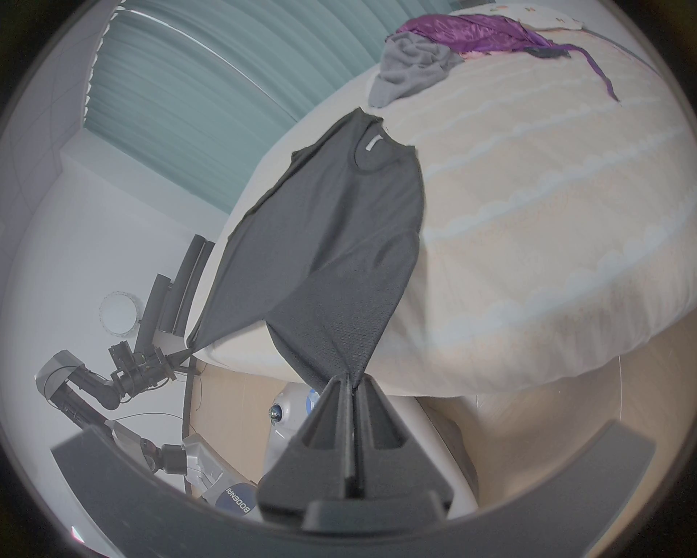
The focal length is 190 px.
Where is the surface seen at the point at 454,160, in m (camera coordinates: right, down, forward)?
(0.110, -0.123, 0.159)

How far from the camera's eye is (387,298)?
131 mm

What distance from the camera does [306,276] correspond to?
0.215 metres

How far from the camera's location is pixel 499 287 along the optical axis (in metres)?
0.102

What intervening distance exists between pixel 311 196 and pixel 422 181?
0.650 feet

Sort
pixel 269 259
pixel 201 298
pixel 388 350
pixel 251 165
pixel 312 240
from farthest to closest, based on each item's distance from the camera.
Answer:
pixel 251 165
pixel 201 298
pixel 269 259
pixel 312 240
pixel 388 350

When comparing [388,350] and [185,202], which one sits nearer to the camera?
[388,350]

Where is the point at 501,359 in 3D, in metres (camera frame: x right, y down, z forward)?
(0.097, 0.051, 0.093)

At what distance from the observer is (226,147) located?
145.9 cm

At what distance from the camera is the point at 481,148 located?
14.1cm

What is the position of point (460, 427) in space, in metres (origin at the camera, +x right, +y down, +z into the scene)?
(0.279, 0.368, 0.347)

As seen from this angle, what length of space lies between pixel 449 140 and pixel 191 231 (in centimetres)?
272.4

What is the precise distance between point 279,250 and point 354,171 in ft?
0.555

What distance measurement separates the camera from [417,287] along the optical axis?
14.0 cm

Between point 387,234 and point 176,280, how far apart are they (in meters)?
2.462

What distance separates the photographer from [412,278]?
0.144 metres

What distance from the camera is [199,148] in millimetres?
1402

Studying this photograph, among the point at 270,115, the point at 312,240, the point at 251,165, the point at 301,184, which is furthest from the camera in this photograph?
the point at 251,165

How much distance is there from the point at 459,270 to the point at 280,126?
6.374 ft

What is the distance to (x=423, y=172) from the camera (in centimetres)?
17.8

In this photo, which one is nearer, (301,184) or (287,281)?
(287,281)

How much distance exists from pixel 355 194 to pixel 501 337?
217mm

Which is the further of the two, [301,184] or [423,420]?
[301,184]
